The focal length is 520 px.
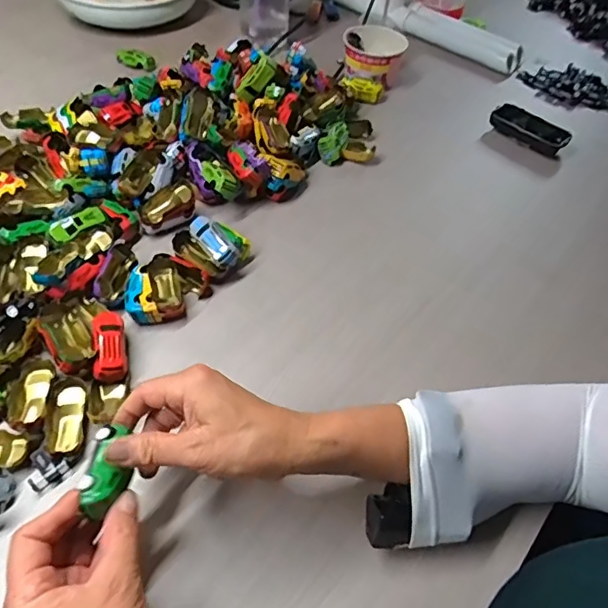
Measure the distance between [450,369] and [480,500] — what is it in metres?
0.166

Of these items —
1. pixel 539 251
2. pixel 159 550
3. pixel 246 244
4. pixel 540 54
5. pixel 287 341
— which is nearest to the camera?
pixel 159 550

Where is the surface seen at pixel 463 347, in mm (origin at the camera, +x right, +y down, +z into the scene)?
(166, 45, 538)

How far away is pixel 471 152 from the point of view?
0.695m

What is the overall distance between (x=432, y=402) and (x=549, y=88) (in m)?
0.620

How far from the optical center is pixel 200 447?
32.1 centimetres

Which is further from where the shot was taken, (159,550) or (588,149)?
(588,149)

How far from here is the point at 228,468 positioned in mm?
319

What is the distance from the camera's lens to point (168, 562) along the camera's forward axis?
1.230 feet

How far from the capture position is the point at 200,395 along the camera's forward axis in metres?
0.336

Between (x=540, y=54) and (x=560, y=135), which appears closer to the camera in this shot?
(x=560, y=135)

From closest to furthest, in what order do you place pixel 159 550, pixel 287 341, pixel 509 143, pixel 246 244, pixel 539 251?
pixel 159 550
pixel 287 341
pixel 246 244
pixel 539 251
pixel 509 143

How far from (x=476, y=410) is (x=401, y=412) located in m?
0.052

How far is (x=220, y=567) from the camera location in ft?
1.237

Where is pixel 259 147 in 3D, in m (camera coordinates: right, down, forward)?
(-0.056, -0.198, 0.654)

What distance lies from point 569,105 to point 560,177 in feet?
0.505

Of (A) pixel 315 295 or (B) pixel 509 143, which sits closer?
(A) pixel 315 295

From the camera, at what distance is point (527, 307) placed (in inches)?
22.26

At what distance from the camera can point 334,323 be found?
0.527 m

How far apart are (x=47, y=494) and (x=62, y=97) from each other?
1.923ft

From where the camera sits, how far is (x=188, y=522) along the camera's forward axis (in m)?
0.393

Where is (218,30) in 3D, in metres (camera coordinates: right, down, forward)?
(-0.142, -0.452, 0.854)

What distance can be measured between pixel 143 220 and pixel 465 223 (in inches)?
15.39
